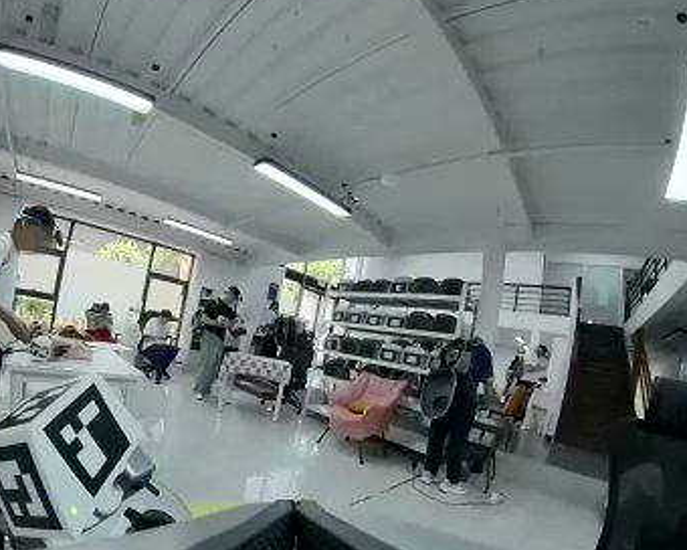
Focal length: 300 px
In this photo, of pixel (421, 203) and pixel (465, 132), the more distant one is pixel (421, 203).
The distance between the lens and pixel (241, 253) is 5.13 metres.
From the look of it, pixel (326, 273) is 5.25 metres from the camera.
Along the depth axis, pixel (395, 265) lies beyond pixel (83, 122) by 3.01 metres.
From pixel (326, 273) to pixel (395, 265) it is 1.19 metres.
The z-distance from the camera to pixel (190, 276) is 5.00 metres.
